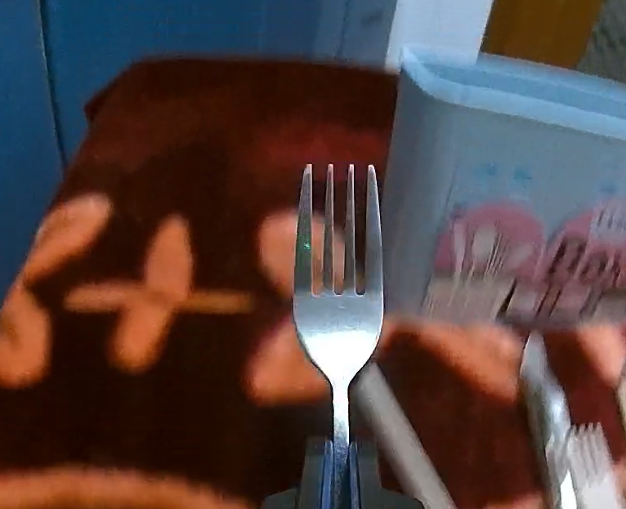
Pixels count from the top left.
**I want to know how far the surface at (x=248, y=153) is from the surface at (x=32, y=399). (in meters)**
Approximately 0.212 m.

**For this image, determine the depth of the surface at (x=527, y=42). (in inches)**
Depth: 53.2 in.

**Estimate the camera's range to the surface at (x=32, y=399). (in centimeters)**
18.5 cm from the camera.

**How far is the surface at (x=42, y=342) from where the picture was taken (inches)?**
Estimated at 8.1 in.

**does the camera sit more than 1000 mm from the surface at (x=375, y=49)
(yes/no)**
Yes.

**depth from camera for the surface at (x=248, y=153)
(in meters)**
The camera is 0.336 m from the surface at (x=248, y=153).

